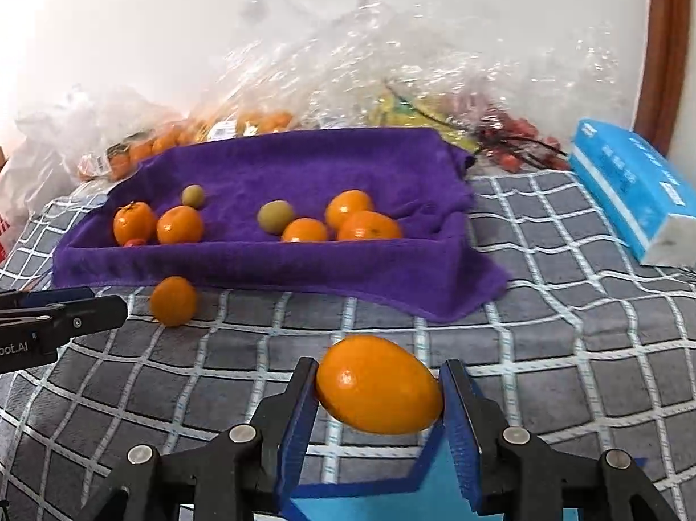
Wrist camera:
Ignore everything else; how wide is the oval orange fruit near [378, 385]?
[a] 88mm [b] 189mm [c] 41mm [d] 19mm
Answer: [c] 41mm
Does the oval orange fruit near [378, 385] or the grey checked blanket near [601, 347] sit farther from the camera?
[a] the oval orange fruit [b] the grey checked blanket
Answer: [b] the grey checked blanket
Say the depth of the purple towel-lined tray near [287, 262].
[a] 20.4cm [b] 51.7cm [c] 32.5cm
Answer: [a] 20.4cm
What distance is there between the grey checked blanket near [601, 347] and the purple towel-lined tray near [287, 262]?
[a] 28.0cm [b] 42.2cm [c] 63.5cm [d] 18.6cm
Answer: [d] 18.6cm
